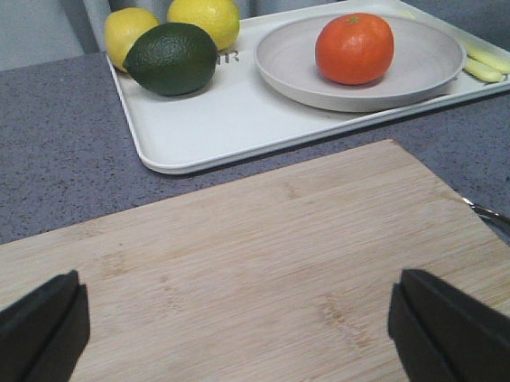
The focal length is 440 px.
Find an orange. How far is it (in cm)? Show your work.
Pixel: (355, 44)
Edges: (315, 48), (393, 48)
Size in the image = 393 - 315 = 78 px
Real size ≈ 6.8 cm
Distance from the camera = focal length · real size / size in the image = 440 · 6.8 / 78 = 38.4 cm
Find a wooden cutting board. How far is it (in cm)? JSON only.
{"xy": [240, 293], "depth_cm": 24.0}
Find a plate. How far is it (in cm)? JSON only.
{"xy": [429, 59], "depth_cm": 45.9}
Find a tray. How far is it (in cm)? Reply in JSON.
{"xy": [238, 119], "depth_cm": 39.8}
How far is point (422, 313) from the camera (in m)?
0.100
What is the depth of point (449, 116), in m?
0.392
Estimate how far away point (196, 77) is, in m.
0.408
